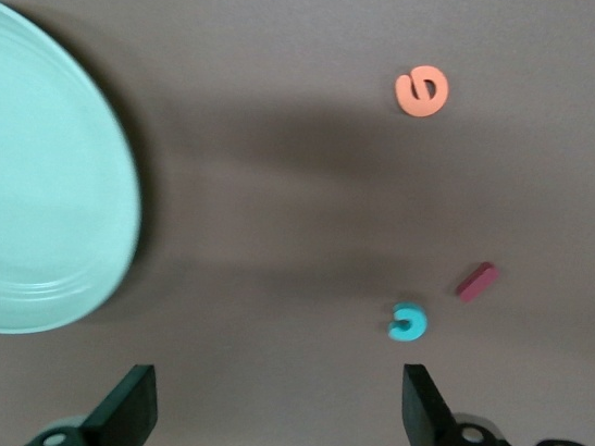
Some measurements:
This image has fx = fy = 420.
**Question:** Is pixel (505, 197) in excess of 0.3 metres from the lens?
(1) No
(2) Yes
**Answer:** (1)

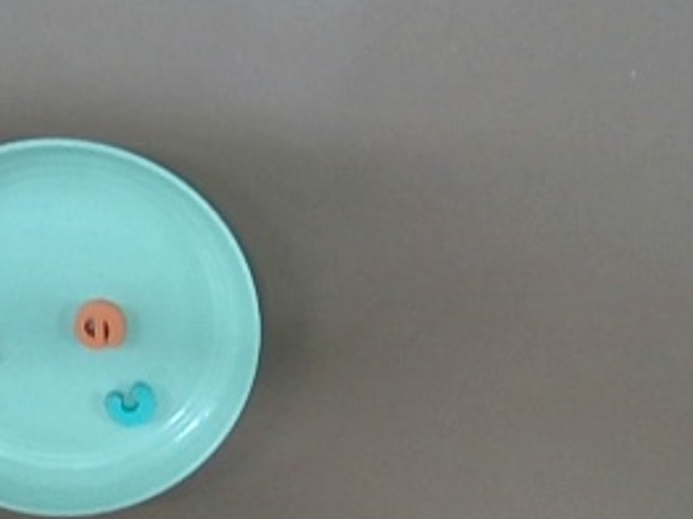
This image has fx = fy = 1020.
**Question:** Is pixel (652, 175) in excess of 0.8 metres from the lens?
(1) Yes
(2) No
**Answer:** (2)

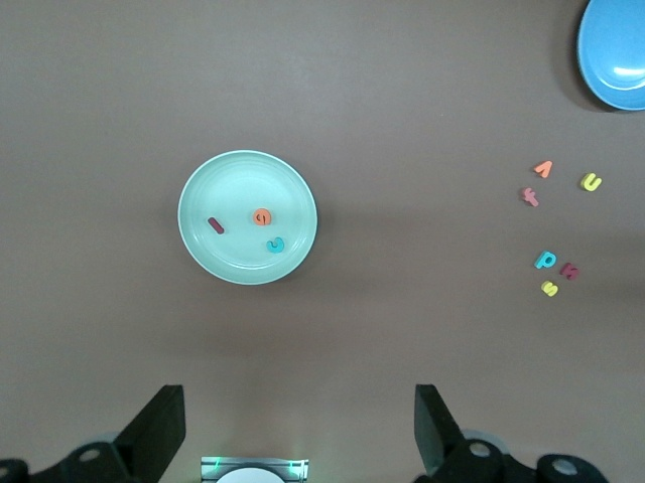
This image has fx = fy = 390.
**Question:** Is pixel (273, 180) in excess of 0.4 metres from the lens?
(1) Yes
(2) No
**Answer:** (1)

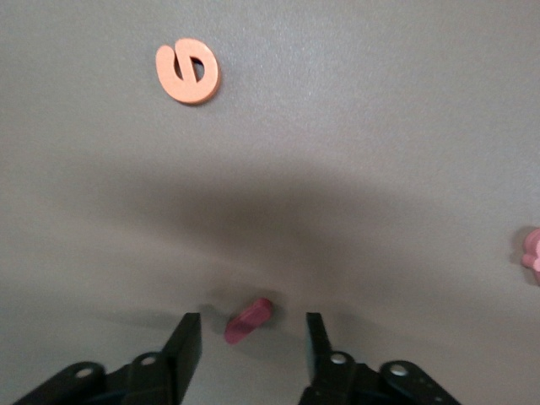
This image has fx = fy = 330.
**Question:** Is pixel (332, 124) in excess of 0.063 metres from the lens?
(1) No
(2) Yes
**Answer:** (2)

